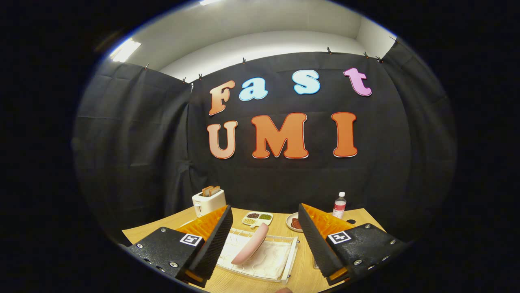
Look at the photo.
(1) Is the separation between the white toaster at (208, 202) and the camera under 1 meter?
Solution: yes
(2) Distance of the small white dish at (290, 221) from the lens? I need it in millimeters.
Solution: 580 millimeters from the camera.
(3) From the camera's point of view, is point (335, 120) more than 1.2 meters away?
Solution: no
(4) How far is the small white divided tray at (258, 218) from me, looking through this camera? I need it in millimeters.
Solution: I'd estimate 632 millimeters.
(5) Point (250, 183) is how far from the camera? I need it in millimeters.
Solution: 859 millimeters, roughly.
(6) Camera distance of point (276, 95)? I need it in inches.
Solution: It's 31.8 inches away.
